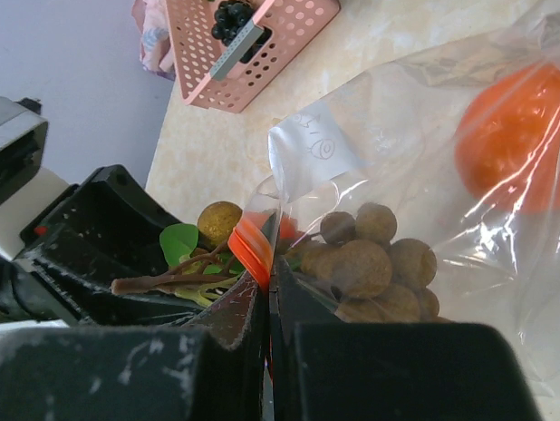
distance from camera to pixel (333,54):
37.9 centimetres
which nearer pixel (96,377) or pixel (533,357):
Pixel (96,377)
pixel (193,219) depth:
55.7 centimetres
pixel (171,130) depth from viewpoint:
63.9 centimetres
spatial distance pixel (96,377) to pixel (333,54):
39.9 centimetres
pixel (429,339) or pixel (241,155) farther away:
Pixel (241,155)
